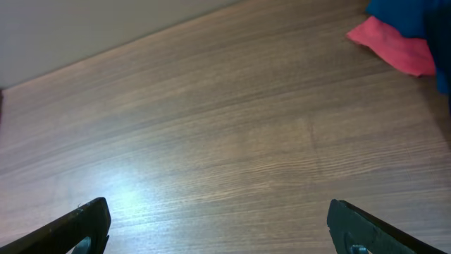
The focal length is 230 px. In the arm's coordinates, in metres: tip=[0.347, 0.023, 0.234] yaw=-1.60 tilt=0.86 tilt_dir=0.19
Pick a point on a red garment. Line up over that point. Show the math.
Red garment: pixel (404, 52)
Going straight down, the gripper lands at: (267, 219)
Gap right in the image ~ 0.221 m
Gap up in the image ~ 0.233 m
Image right, in the arm's axes = (cos(yaw), sin(yaw)) = (cos(-1.60), sin(-1.60)) = (-0.029, -1.000)
Image up, in the arm's axes = (-sin(yaw), cos(yaw)) = (1.000, -0.029)
Move = gap right * image right + gap up * image up = 0.221 * (-0.029, -1.000) + 0.233 * (1.000, -0.029) = (0.227, -0.228) m
Goal = tip + move = (0.347, 0.023) + (0.227, -0.228) = (0.574, -0.205) m
Distance to move = sqrt(0.227**2 + (-0.228)**2) = 0.322 m
Already lined up (within 0.02 m)? 0.322 >= 0.02, so no
